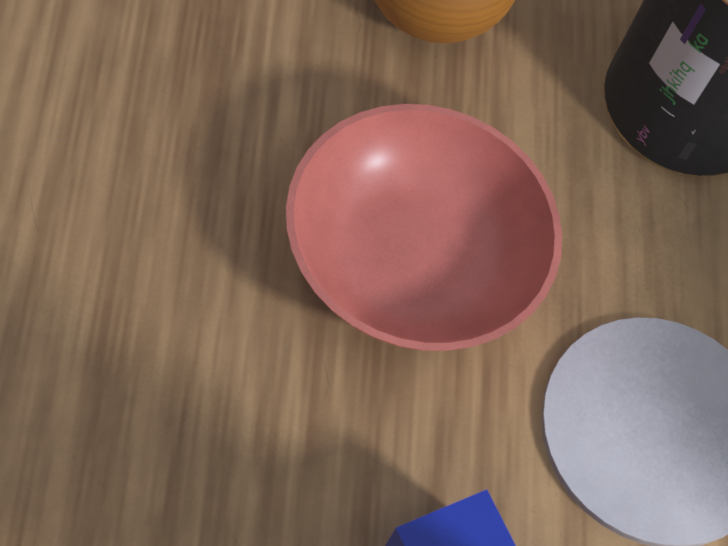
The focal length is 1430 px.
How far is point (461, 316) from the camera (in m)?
0.55
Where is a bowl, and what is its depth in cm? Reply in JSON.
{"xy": [424, 227], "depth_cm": 57.1}
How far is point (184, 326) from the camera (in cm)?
53.9
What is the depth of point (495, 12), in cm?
58.6
